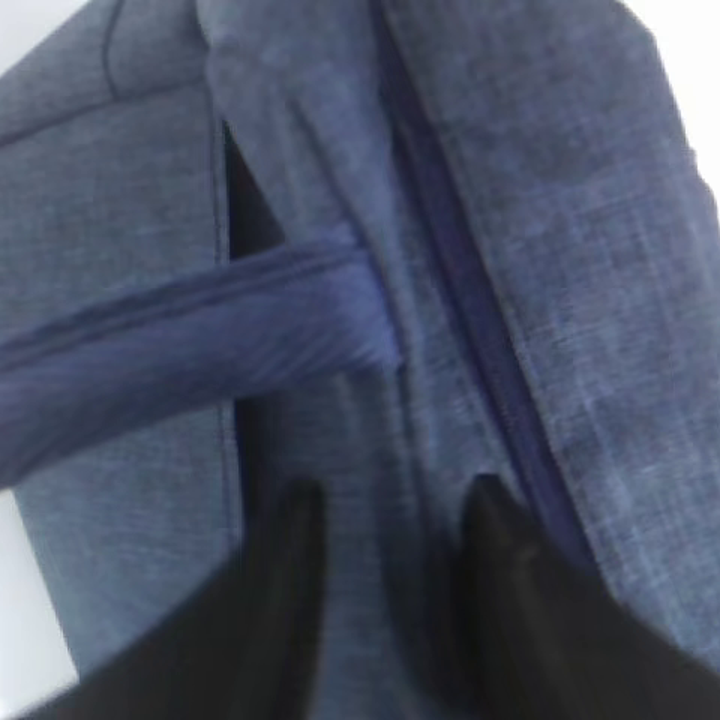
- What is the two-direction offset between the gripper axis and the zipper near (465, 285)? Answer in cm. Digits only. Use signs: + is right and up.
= (1.0, 4.3)
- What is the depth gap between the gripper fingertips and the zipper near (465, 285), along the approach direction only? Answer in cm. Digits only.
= 0.7
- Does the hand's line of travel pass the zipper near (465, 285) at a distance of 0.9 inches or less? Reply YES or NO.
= NO
